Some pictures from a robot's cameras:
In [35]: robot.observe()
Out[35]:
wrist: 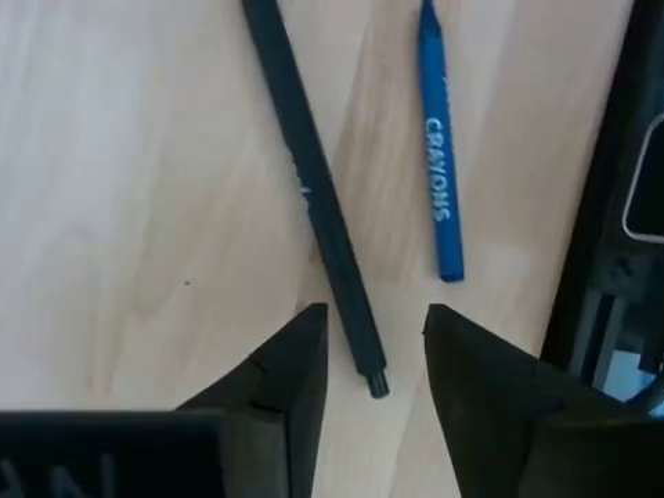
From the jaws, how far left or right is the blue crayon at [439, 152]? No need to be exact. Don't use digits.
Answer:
right by two centimetres
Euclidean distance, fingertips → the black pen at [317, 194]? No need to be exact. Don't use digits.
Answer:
five centimetres
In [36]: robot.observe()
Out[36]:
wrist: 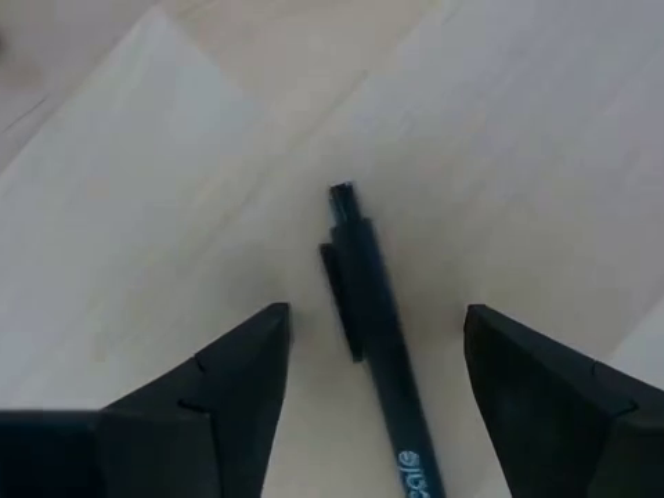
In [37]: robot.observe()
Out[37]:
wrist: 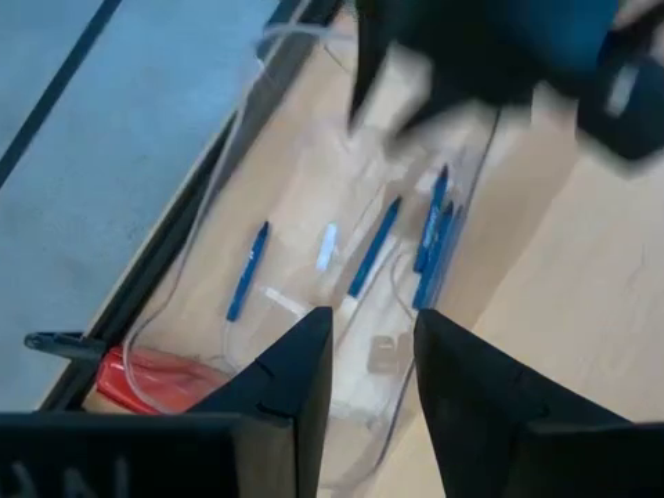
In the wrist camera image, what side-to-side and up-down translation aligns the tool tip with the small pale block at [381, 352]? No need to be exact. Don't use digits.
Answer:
right by two centimetres, down by thirteen centimetres
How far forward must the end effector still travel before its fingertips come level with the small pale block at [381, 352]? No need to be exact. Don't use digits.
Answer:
twenty centimetres
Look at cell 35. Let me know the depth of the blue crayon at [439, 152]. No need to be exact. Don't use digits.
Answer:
fourteen centimetres
